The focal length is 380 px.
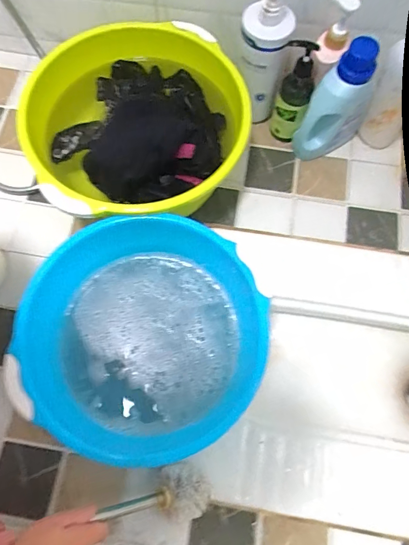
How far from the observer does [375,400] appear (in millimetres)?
722

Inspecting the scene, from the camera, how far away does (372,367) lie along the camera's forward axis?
0.759 metres

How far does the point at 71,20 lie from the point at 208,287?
60.0cm

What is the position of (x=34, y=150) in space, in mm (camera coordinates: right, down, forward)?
(-260, -187, 588)

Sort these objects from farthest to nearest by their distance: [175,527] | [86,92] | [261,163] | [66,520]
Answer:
[261,163], [86,92], [175,527], [66,520]

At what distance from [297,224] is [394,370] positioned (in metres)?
0.364

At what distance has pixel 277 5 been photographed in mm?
580

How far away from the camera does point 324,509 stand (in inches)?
22.11

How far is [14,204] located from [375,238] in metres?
0.684

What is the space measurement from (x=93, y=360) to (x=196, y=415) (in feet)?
0.567

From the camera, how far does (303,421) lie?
60.7 centimetres

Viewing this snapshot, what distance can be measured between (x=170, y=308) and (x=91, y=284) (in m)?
0.134

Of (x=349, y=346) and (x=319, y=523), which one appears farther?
(x=349, y=346)

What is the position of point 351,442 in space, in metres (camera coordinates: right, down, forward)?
(0.231, 0.268, 0.602)

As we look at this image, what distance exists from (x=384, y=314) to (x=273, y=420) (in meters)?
0.274

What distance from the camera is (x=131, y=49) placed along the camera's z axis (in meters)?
0.696

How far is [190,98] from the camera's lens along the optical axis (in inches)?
27.36

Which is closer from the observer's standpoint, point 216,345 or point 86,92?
point 216,345

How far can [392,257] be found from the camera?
69.6 cm

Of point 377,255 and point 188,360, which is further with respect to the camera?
point 377,255

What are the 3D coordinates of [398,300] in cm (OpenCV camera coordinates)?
(34.5, 5.0, 68.1)

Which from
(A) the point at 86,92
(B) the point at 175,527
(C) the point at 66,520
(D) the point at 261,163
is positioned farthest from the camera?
(D) the point at 261,163

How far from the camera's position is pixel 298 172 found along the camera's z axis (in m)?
0.749
